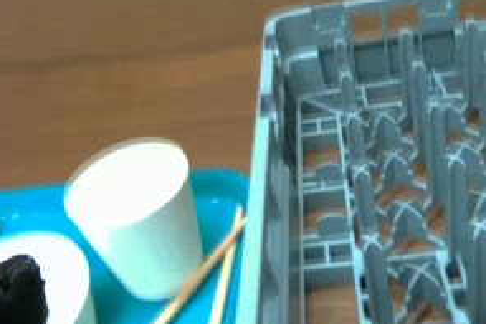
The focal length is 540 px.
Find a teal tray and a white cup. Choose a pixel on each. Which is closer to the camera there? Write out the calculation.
Teal tray: pixel (25, 209), depth ≈ 46.5 cm
White cup: pixel (128, 197), depth ≈ 33.6 cm
Depths: 33.6 < 46.5
Closer: white cup
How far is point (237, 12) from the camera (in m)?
0.654
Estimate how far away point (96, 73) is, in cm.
68.0
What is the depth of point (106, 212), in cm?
32.7
